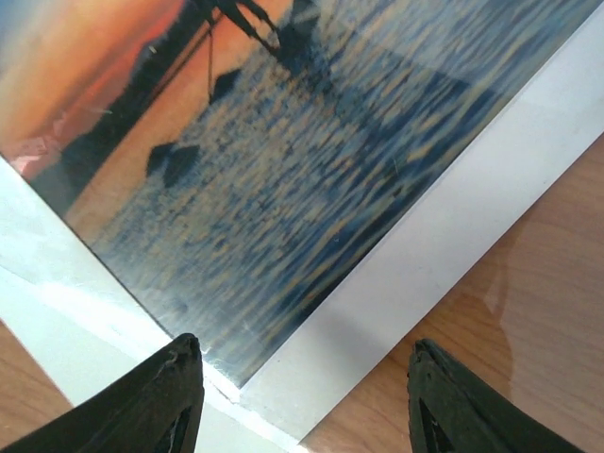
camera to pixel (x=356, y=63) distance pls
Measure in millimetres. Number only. 128
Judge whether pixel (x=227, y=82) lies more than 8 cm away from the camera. yes
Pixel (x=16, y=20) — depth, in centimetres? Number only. 15.6
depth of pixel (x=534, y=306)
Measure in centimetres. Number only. 11.8
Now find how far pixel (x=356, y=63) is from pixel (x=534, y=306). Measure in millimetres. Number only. 100
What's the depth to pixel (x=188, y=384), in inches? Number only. 3.4
